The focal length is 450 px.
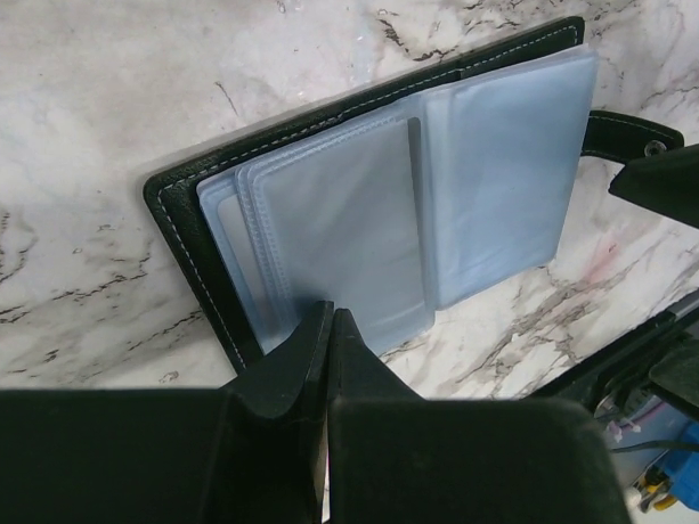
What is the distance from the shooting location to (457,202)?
0.534 feet

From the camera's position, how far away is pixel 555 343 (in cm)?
29.6

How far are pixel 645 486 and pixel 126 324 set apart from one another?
90.2 centimetres

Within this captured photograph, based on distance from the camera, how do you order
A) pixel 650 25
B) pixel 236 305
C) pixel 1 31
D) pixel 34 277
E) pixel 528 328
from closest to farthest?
1. pixel 1 31
2. pixel 34 277
3. pixel 236 305
4. pixel 650 25
5. pixel 528 328

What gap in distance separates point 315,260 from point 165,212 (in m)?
0.046

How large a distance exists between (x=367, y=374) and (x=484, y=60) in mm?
114

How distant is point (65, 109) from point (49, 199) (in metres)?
0.022

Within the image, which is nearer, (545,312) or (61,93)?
(61,93)

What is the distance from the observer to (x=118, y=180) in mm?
110

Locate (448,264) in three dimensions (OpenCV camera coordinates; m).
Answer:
(0.039, 0.001, 0.178)

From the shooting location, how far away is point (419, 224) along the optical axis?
15.8cm

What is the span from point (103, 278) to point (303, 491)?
0.085m

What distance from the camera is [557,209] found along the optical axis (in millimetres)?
187

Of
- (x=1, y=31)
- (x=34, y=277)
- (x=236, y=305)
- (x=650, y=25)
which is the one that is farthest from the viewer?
(x=650, y=25)

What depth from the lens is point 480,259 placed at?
0.186m

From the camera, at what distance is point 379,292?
0.530 ft

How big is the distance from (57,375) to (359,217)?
0.328 ft

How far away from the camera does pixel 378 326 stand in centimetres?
17.1

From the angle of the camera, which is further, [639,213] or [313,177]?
[639,213]

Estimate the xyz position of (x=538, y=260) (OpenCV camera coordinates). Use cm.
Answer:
(8.6, -0.1, 20.3)

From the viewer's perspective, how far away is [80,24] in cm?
9.2

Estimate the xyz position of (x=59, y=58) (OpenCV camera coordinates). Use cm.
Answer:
(-6.1, -4.3, 9.3)

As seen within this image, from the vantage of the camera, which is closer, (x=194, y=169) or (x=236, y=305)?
(x=194, y=169)
